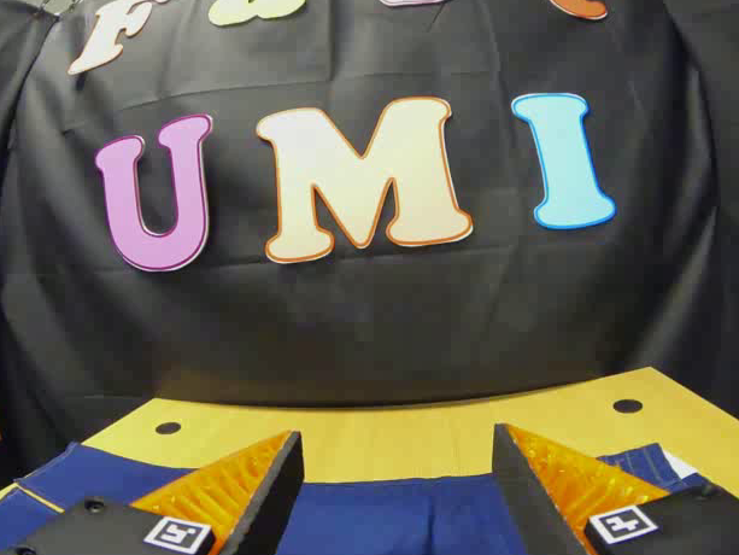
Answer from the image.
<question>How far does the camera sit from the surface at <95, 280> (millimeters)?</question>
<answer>707 millimeters.</answer>
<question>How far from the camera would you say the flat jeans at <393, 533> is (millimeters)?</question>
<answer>312 millimeters.</answer>
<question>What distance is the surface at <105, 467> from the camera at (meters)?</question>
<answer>0.455 meters.</answer>
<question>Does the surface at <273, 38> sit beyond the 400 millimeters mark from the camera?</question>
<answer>Yes.</answer>
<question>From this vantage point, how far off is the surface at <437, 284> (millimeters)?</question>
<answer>671 millimeters.</answer>
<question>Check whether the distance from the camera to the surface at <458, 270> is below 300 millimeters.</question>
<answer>No.</answer>
